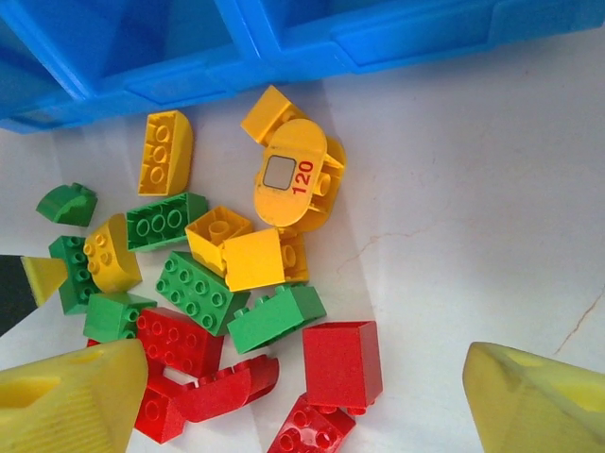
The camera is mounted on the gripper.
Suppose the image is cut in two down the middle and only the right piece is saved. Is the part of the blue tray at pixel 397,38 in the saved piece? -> Yes.
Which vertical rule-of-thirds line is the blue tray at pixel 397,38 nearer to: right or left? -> Right.
